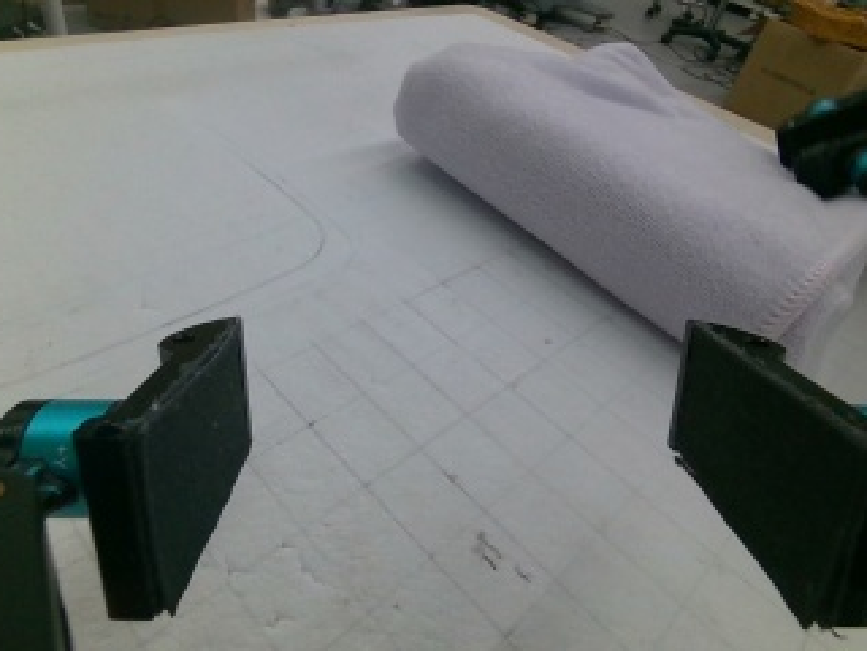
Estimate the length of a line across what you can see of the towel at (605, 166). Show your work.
Actual size ≈ 18.7 cm
Edge pixels: (414, 64), (852, 297)
Size in pixels = √((852 − 414)² + (297 − 64)²) = 496 px
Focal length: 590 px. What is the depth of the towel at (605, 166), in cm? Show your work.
Depth = focal length × actual size / size in pixels = 590 × 18.7 / 496 = 22.2 cm
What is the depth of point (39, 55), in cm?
30.7
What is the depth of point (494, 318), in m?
0.210
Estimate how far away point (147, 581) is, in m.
0.066
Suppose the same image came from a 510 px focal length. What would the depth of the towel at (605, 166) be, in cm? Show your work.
Depth = focal length × actual size / size in pixels = 510 × 18.7 / 496 = 19.2 cm
